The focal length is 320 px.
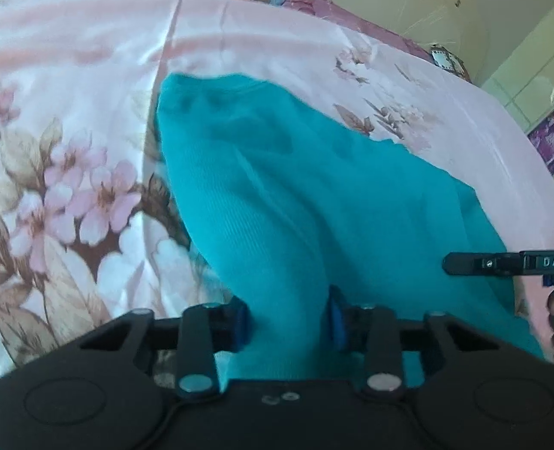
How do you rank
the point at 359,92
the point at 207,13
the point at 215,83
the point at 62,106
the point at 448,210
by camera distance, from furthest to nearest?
the point at 359,92, the point at 207,13, the point at 448,210, the point at 215,83, the point at 62,106

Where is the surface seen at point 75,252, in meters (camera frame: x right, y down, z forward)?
(-0.098, 0.014, 0.132)

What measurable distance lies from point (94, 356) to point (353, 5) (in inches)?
68.39

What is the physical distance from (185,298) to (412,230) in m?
0.159

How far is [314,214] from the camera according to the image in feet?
0.559

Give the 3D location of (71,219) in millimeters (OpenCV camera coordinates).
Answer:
(-105, -2, 139)

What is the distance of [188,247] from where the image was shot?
0.528 ft

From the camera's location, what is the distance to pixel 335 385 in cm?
6.2

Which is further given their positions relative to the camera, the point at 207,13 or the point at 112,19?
the point at 207,13

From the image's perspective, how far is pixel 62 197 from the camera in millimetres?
141

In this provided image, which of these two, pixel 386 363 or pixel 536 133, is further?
pixel 536 133

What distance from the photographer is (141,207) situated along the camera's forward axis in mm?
160

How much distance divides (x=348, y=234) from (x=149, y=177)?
0.117 metres

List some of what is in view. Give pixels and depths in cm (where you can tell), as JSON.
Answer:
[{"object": "flowery pink sheet", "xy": [63, 67], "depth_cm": 17.6}, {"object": "teal cloth", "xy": [299, 199]}]

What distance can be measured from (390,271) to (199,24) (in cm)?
27.7

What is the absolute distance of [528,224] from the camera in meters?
0.369

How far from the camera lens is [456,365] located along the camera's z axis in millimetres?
59

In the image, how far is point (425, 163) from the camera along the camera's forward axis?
26.1 centimetres
